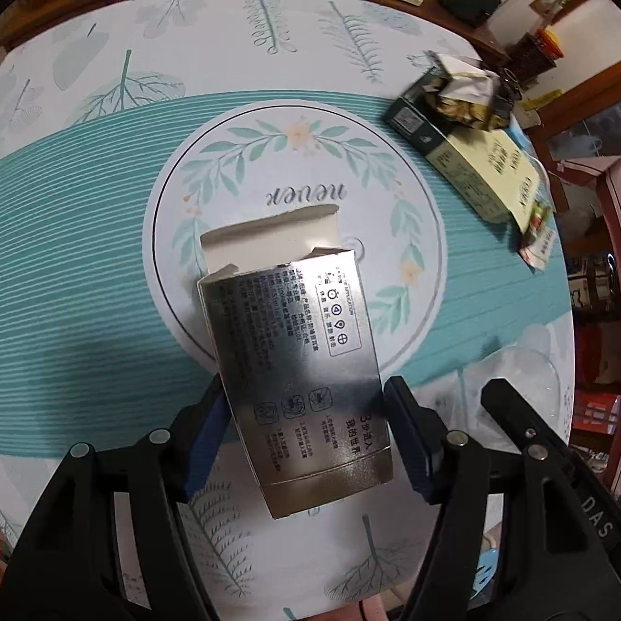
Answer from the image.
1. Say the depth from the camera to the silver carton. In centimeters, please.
10.4 centimeters
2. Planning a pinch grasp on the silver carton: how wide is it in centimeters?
5.8 centimeters
